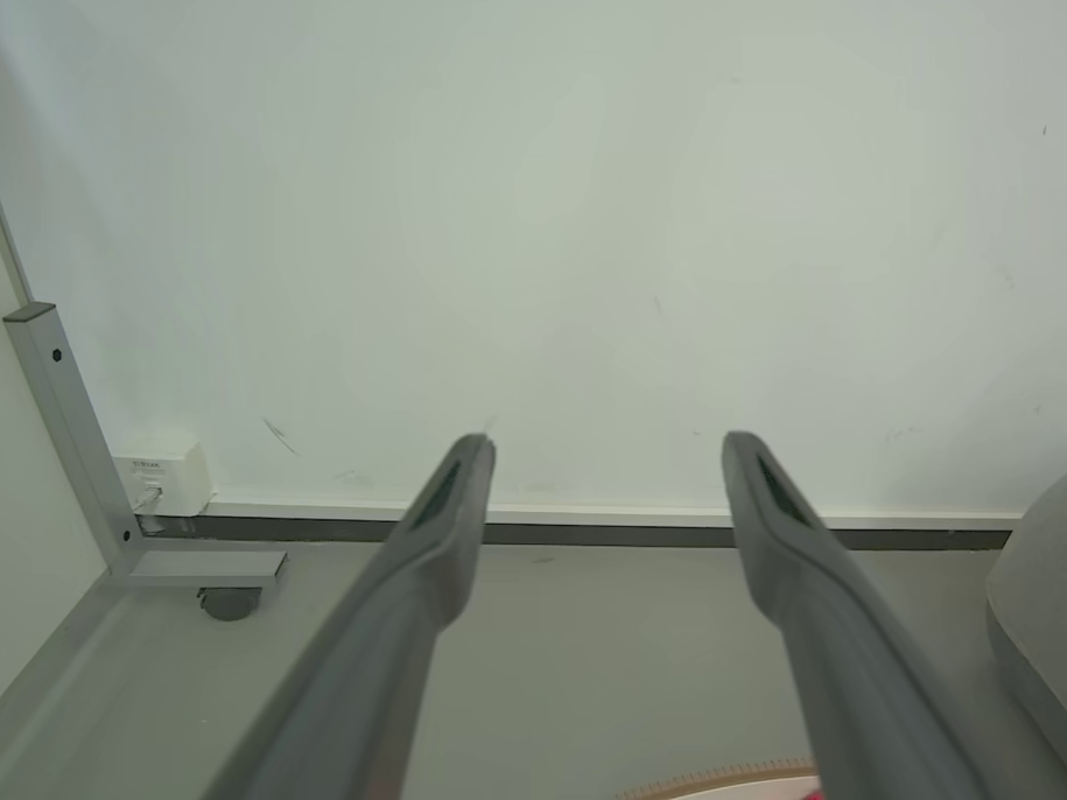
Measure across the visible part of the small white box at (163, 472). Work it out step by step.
Real span ≈ 10.3 cm
Endpoints: (152, 437), (178, 515)
Apparent span = sqrt((178 - 152)^2 + (515 - 437)^2) = 82 px
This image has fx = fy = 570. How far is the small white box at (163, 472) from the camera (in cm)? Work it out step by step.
Distance = focal length * real span / apparent span = 570 * 10.3 / 82 = 71.6 cm
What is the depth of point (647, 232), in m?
0.626
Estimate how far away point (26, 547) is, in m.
0.504
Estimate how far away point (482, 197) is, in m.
0.598
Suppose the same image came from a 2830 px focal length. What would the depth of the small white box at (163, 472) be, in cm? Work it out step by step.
Distance = focal length * real span / apparent span = 2830 * 10.3 / 82 = 355.5 cm
